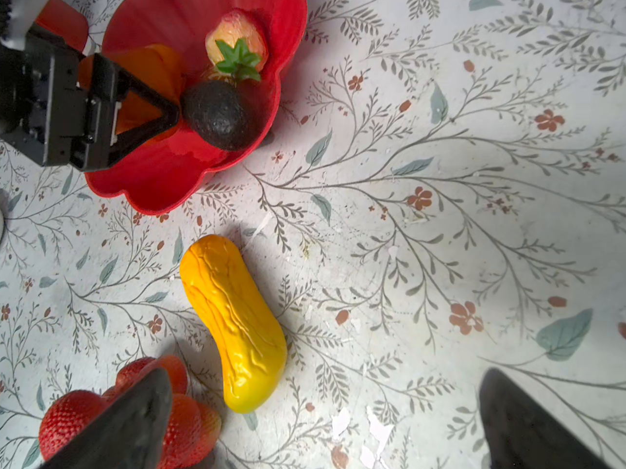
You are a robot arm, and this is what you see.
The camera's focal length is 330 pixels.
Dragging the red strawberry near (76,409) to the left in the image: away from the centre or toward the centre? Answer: Away from the centre.
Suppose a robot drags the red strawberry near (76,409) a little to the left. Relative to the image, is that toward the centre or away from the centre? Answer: Away from the centre.
